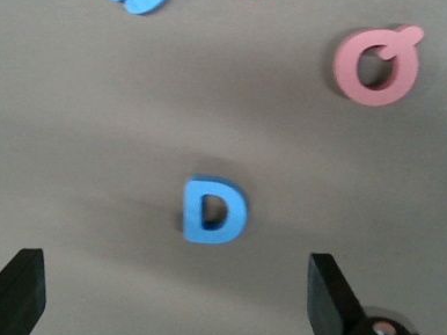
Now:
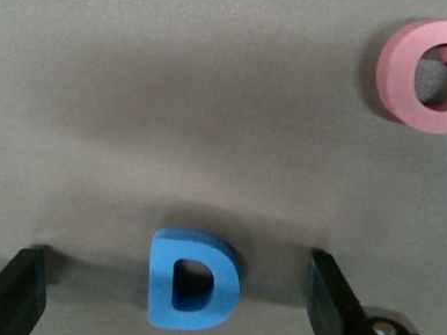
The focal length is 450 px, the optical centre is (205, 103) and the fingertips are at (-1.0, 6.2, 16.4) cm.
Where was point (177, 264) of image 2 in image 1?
[203, 197]
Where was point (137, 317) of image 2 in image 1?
[175, 234]
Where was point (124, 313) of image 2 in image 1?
[167, 233]
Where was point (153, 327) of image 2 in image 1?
[187, 241]
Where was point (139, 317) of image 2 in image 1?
[177, 234]
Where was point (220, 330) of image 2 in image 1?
[234, 244]
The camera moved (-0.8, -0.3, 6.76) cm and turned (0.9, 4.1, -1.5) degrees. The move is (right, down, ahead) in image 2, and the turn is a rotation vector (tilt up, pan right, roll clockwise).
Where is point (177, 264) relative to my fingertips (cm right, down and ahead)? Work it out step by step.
In image 1: (203, 197)
Lens distortion: small
With the camera's turn undone = (203, 197) rotated by (-0.9, -4.1, 1.5) degrees = (168, 204)
Shift in y = 204 - 264 = -60 px
Pixels from centre = 204 - 103 = 101 px
Depth = (focal length * move down - pixels from centre * move ahead) / shift = (450 * (-0.3) - 101 * 6.76) / (-60) = (-135 - 682.76) / (-60) = -817.76 / (-60) = 13.6 cm
Right of the camera = (x - centre x) * depth / focal length = (177 - 205) * 13.6 / 450 = -0.8 cm
Down from the camera = (y - centre y) * depth / focal length = (264 - 103) * 13.6 / 450 = 4.9 cm
From the fingertips = (right, down, depth) - fingertips = (-0.8, 4.9, 13.6) - (-1.0, 6.2, 16.4) = (0.2, -1.3, -2.8) cm
Between the fingers? maybe
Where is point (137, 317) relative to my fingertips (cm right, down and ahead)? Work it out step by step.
In image 1: (175, 234)
Lens distortion: small
With the camera's turn undone = (175, 234) rotated by (-0.9, -4.1, 1.5) degrees = (139, 241)
Shift in y = 241 - 317 = -76 px
Pixels from centre = 241 - 103 = 138 px
Depth = (focal length * move down - pixels from centre * move ahead) / shift = (450 * (-0.3) - 138 * 6.76) / (-76) = (-135 - 932.88) / (-76) = -1067.88 / (-76) = 14.1 cm
Right of the camera = (x - centre x) * depth / focal length = (137 - 205) * 14.1 / 450 = -2.1 cm
Down from the camera = (y - centre y) * depth / focal length = (317 - 103) * 14.1 / 450 = 6.7 cm
From the fingertips = (right, down, depth) - fingertips = (-2.1, 6.7, 14.1) - (-1.0, 6.2, 16.4) = (-1.1, 0.5, -2.3) cm
Between the fingers? yes
